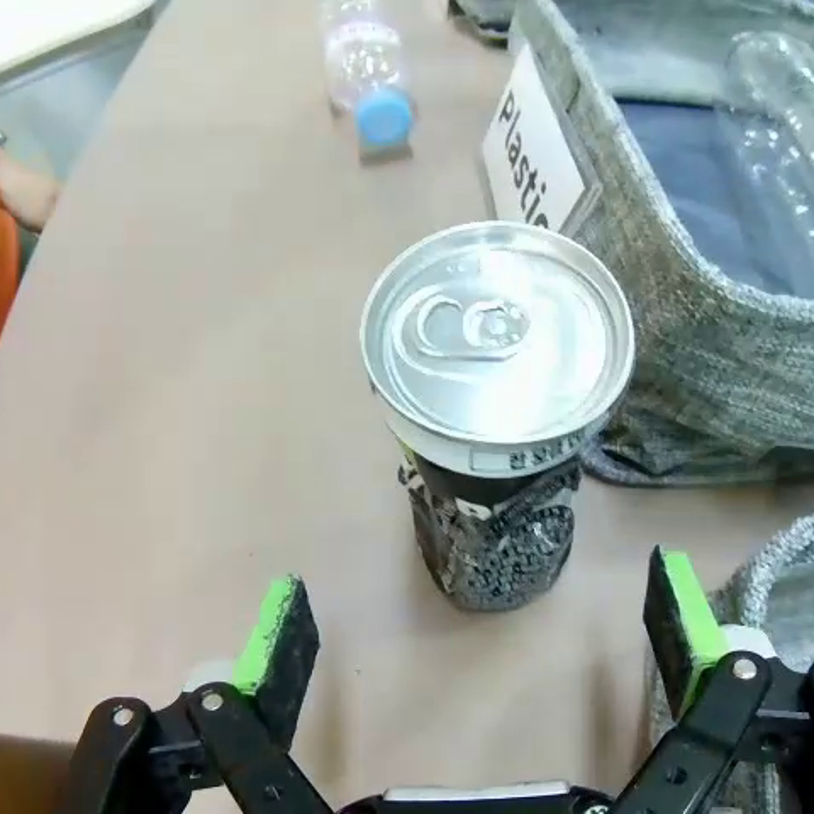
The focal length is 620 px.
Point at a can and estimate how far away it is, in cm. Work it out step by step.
Position in the image: (497, 334)
Edge pixels: (401, 442), (629, 372)
Span in pixels = √((629 - 401)² + (442 - 372)²) = 239 px
True span ≈ 4.6 cm
Depth = focal length × true span / span in pixels = 620 × 4.6 / 239 = 11.9 cm
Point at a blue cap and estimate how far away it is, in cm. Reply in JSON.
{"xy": [385, 114], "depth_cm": 31.5}
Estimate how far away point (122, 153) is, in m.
0.402
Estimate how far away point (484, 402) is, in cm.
11.1
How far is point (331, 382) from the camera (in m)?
0.273
